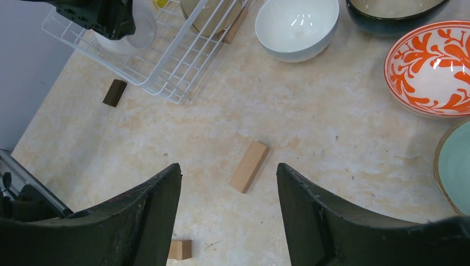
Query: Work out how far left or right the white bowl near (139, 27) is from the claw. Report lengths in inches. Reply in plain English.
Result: The side-to-side move that centers the gripper on the white bowl near (139, 27) is 5.7 in left.
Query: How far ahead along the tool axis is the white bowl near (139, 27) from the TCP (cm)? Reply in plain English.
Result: Projected onto the approach axis, the distance from the fingertips to the white bowl near (139, 27) comes to 28.9 cm.
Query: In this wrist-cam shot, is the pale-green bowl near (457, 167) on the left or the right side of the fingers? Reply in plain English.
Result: Relative to the gripper, the pale-green bowl near (457, 167) is on the right.
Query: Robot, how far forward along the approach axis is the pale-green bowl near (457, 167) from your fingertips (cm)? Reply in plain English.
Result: In the pointing direction, the distance still to close between the jaws and the pale-green bowl near (457, 167) is 4.9 cm.
